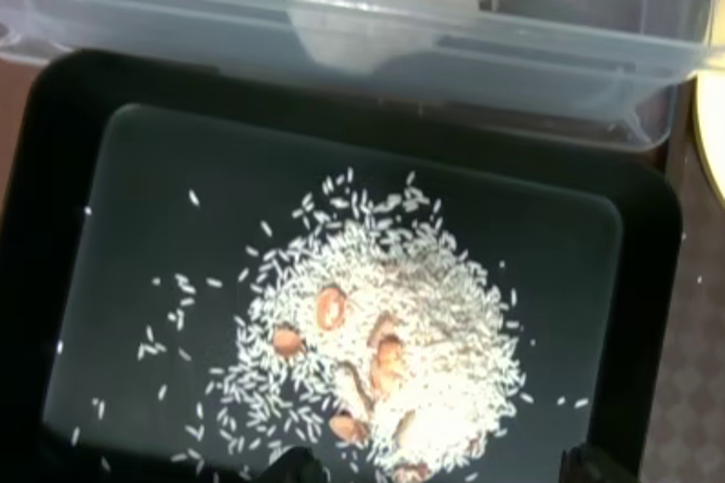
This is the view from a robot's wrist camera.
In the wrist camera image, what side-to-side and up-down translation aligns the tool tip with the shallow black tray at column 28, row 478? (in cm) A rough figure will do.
left 17 cm, then down 12 cm

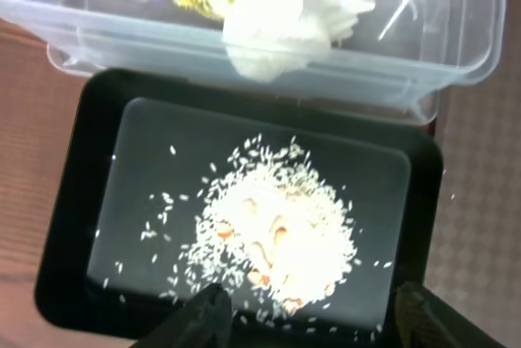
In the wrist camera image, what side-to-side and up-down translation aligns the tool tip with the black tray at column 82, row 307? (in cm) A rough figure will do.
left 17 cm, then down 12 cm

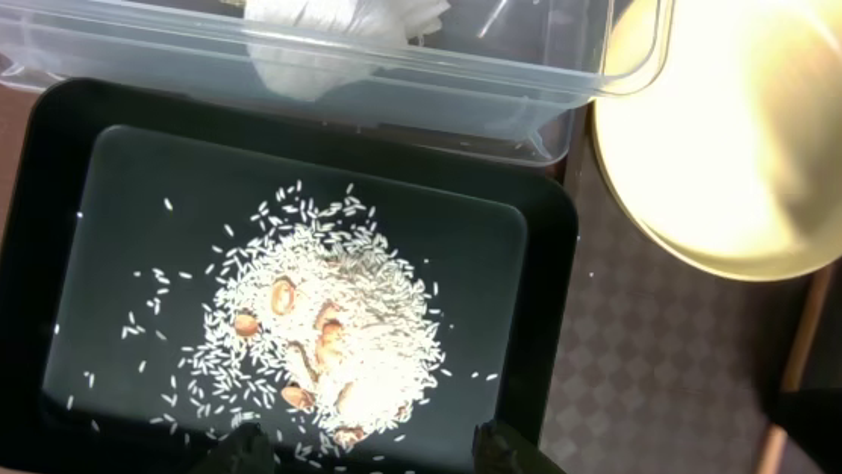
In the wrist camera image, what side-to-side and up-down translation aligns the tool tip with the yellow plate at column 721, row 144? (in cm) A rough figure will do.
right 21 cm, then up 1 cm

